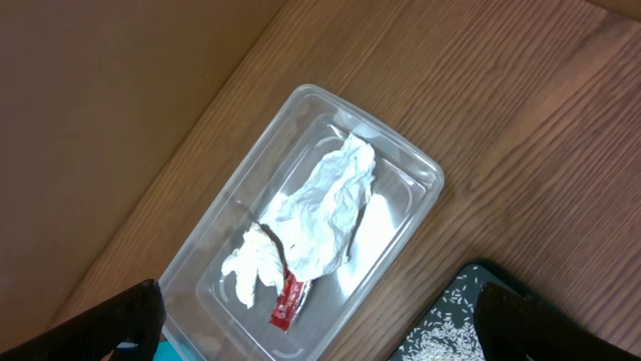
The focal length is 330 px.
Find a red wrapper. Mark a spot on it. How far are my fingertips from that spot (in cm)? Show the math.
Where the fingertips would meet: pixel (316, 298), depth: about 9.5 cm
Red wrapper: pixel (290, 301), depth: about 38.7 cm
Ahead = object depth - fingertip depth = 38.7 - 9.5 = 29.2 cm
Right of the fingertips: about -3.2 cm
Down from the fingertips: about 11.1 cm
Straight-line distance = sqrt(ahead^2 + right^2 + down^2) = sqrt(29.2^2 + (-3.2)^2 + 11.1^2) = 31.4 cm
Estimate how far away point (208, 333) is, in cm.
44.4
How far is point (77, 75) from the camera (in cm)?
34.9
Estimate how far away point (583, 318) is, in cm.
32.9
